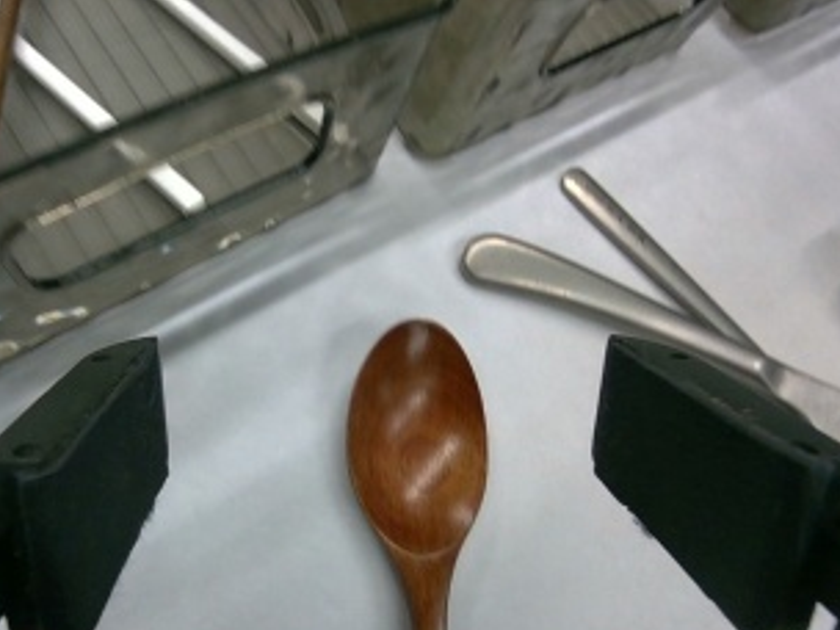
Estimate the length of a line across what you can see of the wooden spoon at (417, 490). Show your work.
Real size ≈ 3.7 cm
Edges: (355, 490), (484, 490)
Apparent size = 484 − 355 = 129 px
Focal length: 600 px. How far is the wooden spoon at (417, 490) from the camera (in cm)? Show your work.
Depth = focal length × real size ÷ apparent size = 600 × 3.7 ÷ 129 = 17.2 cm
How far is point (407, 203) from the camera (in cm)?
21.1
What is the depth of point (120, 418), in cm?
8.0
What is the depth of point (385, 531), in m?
0.163
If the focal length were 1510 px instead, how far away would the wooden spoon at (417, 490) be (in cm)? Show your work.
Depth = focal length × real size ÷ apparent size = 1510 × 3.7 ÷ 129 = 43.3 cm
